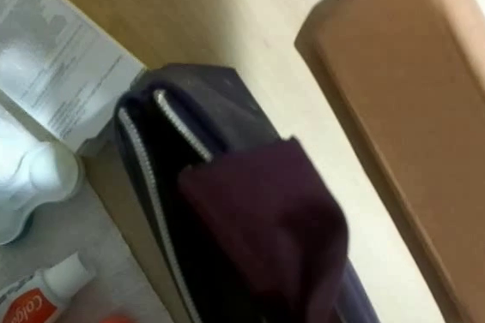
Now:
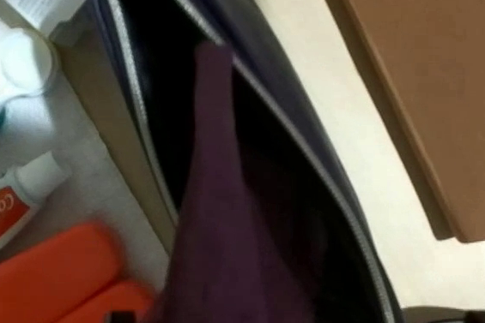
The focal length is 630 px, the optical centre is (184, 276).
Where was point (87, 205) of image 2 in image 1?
[112, 302]
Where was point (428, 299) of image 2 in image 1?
out of view
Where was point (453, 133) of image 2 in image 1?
[461, 233]
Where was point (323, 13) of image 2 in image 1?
[331, 121]
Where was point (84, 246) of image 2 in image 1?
out of view
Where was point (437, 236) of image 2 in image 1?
out of view
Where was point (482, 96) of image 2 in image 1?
out of view
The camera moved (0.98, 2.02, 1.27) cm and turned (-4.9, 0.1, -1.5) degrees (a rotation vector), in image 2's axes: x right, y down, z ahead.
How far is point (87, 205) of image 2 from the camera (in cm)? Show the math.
Match in image 1: (112, 302)
Lens distortion: small
With the camera's turn undone = (112, 302) rotated by (4.9, -0.1, 1.5) degrees = (111, 246)
Disparity in y = 246 - 205 = 41 px
Pixels from centre = 246 - 276 = -30 px
Depth = (focal length × move down - pixels from centre × move ahead) / disparity = (630 × 2.02 - (-30) × 1.27) / 41 = (1272.6 - (-38.1)) / 41 = 1310.7 / 41 = 32.0 cm
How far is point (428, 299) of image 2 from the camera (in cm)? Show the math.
Match in image 1: out of view, so can't triangulate
Depth ≈ 30.8 cm
